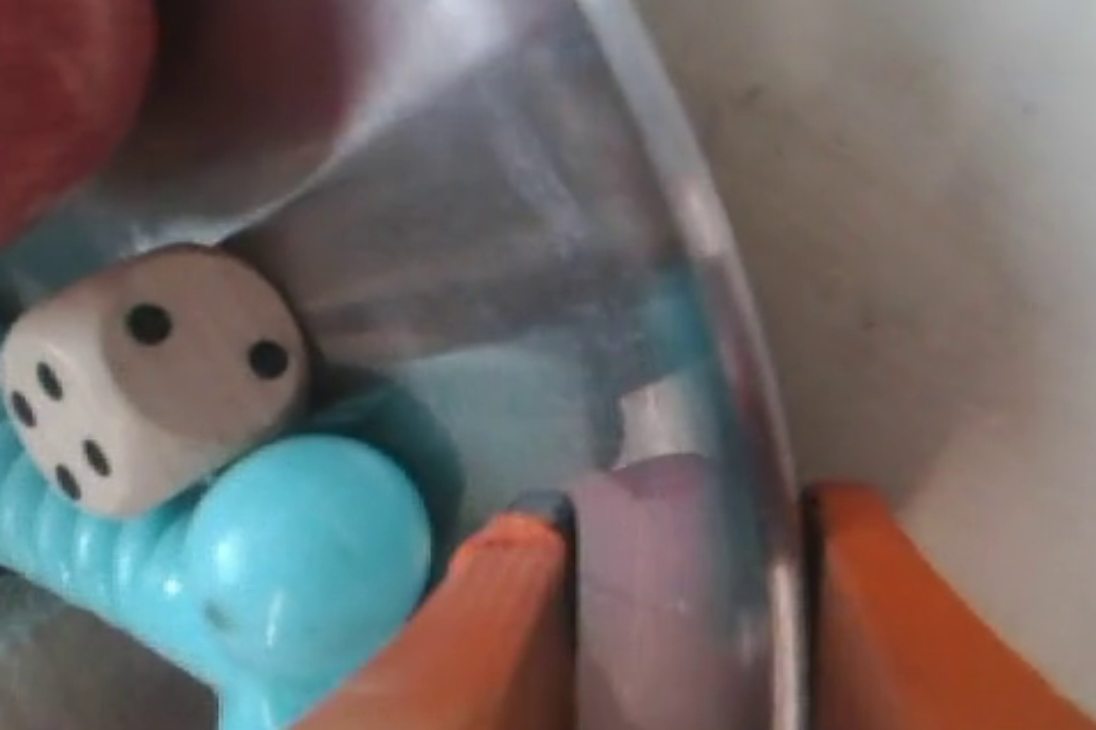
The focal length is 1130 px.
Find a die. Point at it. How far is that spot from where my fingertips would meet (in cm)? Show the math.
Where the fingertips would meet: pixel (691, 575), depth ~ 12.0 cm
Die: pixel (160, 367), depth ~ 12.9 cm
Forward = object depth - fingertip depth = 12.9 - 12.0 = 0.9 cm
Right of the fingertips ~ -6.0 cm
Down from the fingertips ~ -2.1 cm
Distance = sqrt(forward**2 + right**2 + down**2) = sqrt(0.9**2 + (-6.0)**2 + (-2.1)**2) = 6.4 cm
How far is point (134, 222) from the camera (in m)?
0.150
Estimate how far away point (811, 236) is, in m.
0.133
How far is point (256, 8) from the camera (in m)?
0.128
